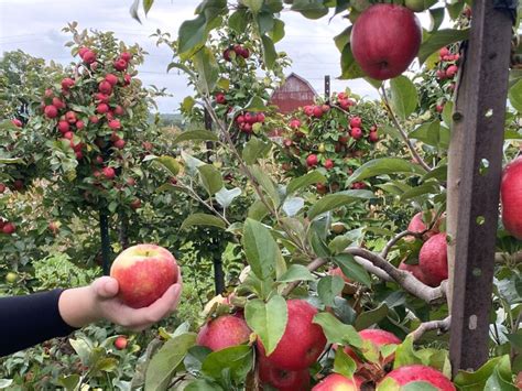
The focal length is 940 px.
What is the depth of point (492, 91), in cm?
94.3
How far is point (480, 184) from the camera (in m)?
0.954
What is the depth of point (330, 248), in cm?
110.1
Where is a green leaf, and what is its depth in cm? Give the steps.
Pixel: (385, 169)
Opposite edges: (351, 174), (422, 167)
Size in pixels = √((422 − 351)² + (174 − 167)²) = 71 px
Physical size ≈ 8.8 cm
Distance from the camera = focal length × physical size ÷ size in pixels = 940 × 8.8 ÷ 71 = 116.5 cm
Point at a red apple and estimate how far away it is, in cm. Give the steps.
Pixel: (385, 40)
Opposite edges: (372, 77), (399, 6)
Size in pixels = √((399 − 372)² + (77 − 6)²) = 76 px
Physical size ≈ 8.4 cm
Distance from the camera = focal length × physical size ÷ size in pixels = 940 × 8.4 ÷ 76 = 103.9 cm
